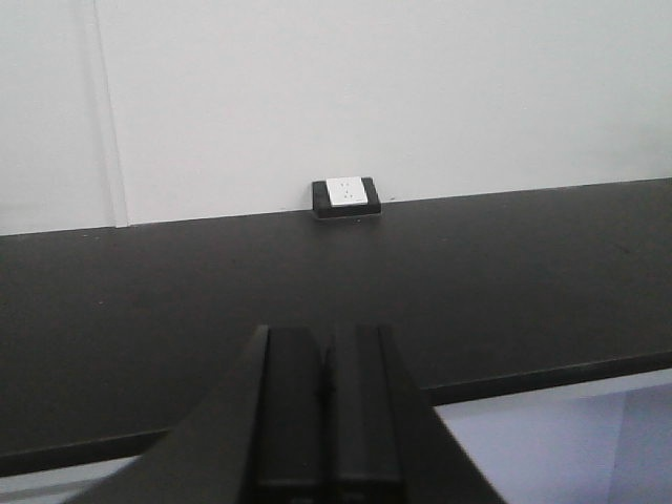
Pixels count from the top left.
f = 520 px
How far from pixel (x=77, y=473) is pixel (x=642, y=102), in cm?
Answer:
around 141.3 centimeters
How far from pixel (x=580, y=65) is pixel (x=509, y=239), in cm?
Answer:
around 56.7 centimeters
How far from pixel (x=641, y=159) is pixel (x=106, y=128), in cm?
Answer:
around 129.0 centimeters
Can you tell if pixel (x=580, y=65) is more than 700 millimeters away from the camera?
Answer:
yes
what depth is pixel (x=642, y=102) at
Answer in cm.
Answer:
around 129.9 centimeters
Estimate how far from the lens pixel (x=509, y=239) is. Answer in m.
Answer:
around 0.953 meters
